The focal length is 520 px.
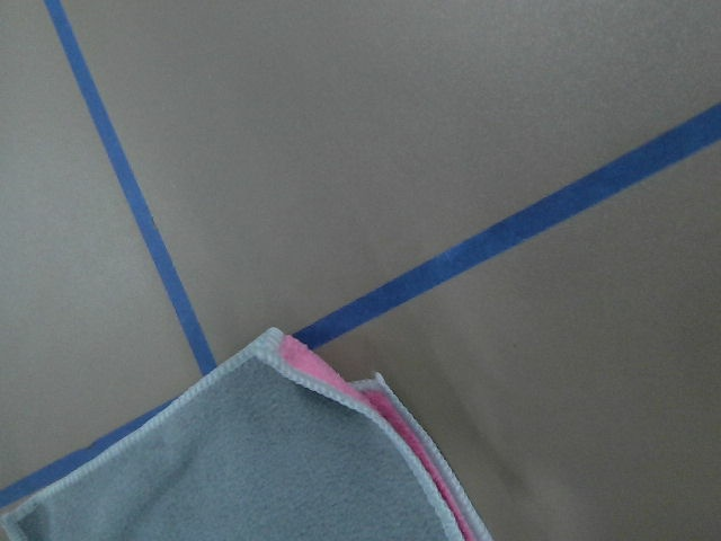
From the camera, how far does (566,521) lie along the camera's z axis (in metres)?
0.18

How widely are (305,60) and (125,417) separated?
0.20m

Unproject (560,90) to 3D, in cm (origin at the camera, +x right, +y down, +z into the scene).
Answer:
(6.8, -6.0, 17.6)

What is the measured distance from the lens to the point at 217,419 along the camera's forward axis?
0.761 ft

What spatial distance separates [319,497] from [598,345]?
125mm

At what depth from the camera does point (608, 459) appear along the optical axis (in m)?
0.17

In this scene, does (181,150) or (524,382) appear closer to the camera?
(524,382)

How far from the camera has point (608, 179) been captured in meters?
0.17

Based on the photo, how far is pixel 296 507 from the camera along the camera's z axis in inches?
8.61

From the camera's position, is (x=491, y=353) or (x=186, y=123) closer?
(x=491, y=353)

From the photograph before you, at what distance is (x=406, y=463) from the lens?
7.73 inches

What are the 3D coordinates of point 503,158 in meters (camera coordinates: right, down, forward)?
(0.051, -0.039, 0.185)

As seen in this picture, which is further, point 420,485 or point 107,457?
point 107,457

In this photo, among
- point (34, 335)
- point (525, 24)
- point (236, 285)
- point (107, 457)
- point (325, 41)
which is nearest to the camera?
point (525, 24)

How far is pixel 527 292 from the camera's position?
0.18m

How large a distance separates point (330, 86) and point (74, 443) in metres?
0.23

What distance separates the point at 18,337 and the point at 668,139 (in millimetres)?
333

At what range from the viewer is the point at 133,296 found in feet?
0.85

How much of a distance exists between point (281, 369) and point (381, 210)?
7.5 centimetres

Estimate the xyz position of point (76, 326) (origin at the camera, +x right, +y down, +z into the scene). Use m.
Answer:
(-0.152, 0.031, 0.278)

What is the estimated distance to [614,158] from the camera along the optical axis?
0.559 feet

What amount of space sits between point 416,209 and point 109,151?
0.17 meters

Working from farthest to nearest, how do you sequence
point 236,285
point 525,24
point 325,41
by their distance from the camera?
point 236,285, point 325,41, point 525,24
